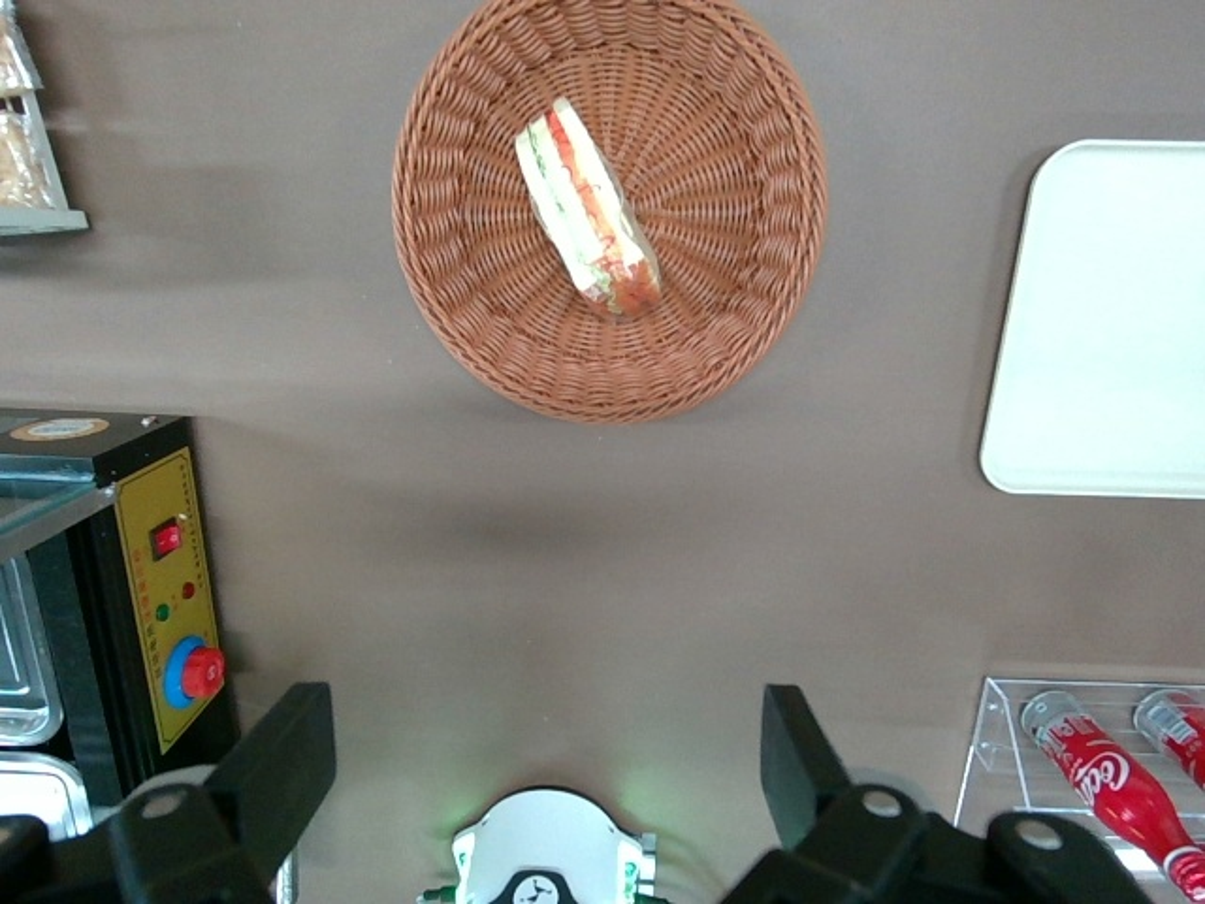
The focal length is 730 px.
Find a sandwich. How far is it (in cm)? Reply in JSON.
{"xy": [588, 208], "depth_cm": 45.2}
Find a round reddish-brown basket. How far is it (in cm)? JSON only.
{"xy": [714, 283], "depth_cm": 54.9}
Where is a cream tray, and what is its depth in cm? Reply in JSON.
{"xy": [1111, 322], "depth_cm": 55.9}
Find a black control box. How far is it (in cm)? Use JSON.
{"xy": [162, 584], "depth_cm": 57.0}
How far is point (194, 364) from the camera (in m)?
0.593
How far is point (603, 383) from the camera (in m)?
0.559
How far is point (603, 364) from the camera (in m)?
0.567
